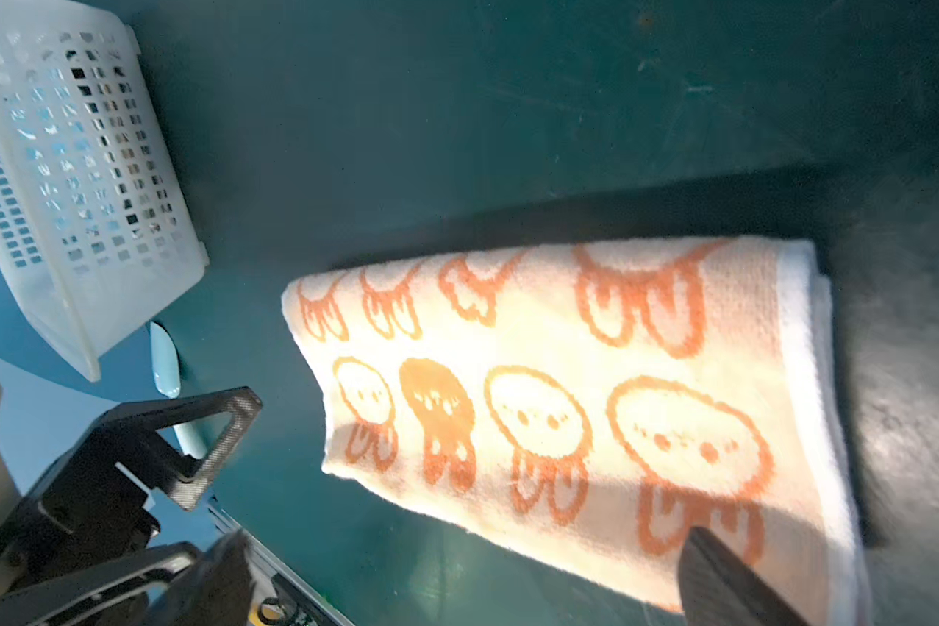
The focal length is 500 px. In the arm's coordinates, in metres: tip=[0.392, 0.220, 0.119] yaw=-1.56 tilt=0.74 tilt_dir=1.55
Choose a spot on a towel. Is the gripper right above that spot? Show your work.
Towel: pixel (584, 400)
Spot straight below the gripper: (632, 363)
Gap right in the image: about -0.015 m
Gap up in the image: about -0.023 m
Image right, in the arm's axes = (cos(yaw), sin(yaw)) = (cos(-1.56), sin(-1.56)) = (0.011, -1.000)
Image up, in the arm's axes = (-sin(yaw), cos(yaw)) = (1.000, 0.011)
Move = gap right * image right + gap up * image up = -0.015 * (0.011, -1.000) + (-0.023) * (1.000, 0.011) = (-0.023, 0.015) m
Goal = tip + move = (0.392, 0.220) + (-0.023, 0.015) = (0.369, 0.235) m
Distance to move = sqrt((-0.023)^2 + 0.015^2) = 0.027 m
Lined up (within 0.02 m)? 0.027 >= 0.02, so no
